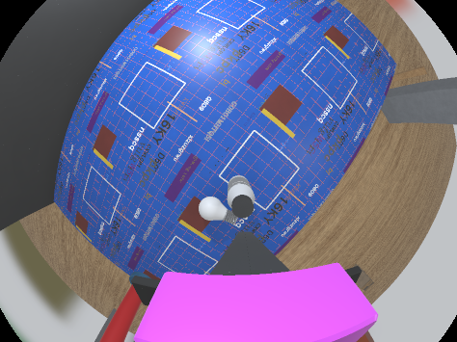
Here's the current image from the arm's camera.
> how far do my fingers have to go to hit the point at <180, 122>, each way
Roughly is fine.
11 centimeters to the left, 13 centimeters up and 20 centimeters forward, relative to the hand.
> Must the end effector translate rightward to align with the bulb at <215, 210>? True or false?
False.
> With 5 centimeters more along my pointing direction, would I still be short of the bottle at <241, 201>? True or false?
True.
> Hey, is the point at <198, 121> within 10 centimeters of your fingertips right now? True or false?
False.
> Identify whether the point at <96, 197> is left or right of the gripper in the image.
For the point at <96, 197>, it's left.
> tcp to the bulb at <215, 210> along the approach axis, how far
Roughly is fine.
It's 15 centimeters.
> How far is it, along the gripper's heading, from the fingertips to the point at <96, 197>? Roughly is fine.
The point at <96, 197> is 20 centimeters ahead.
